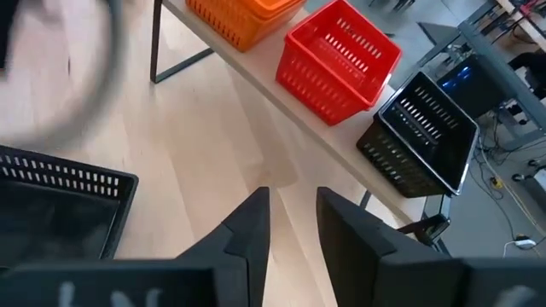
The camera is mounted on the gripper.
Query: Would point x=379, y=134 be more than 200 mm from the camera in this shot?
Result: Yes
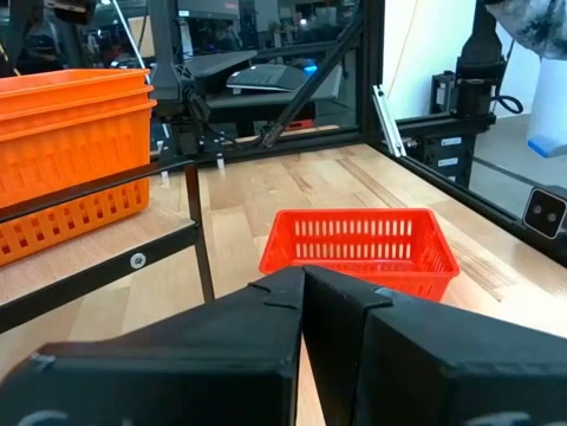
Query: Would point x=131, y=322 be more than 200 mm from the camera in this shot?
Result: Yes
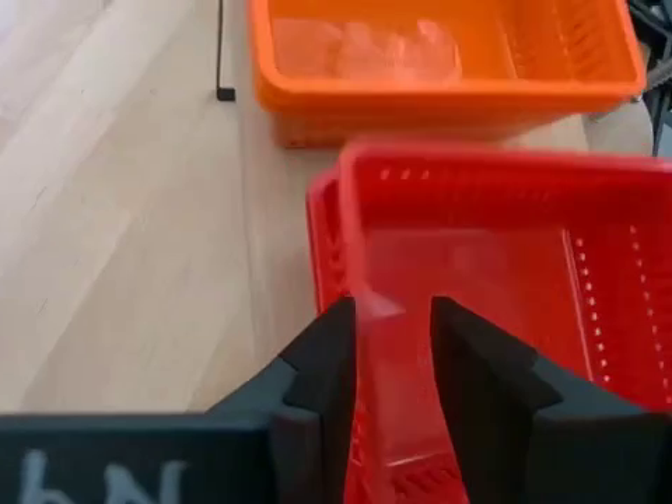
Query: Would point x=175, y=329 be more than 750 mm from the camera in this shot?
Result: No
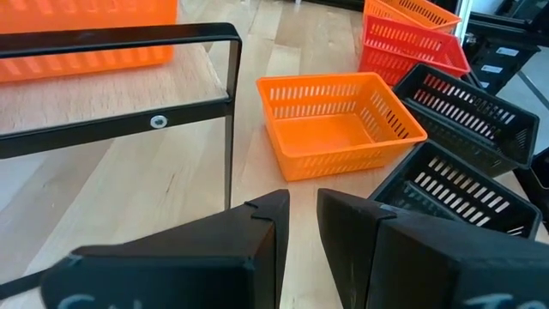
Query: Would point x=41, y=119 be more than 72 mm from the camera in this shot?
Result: Yes
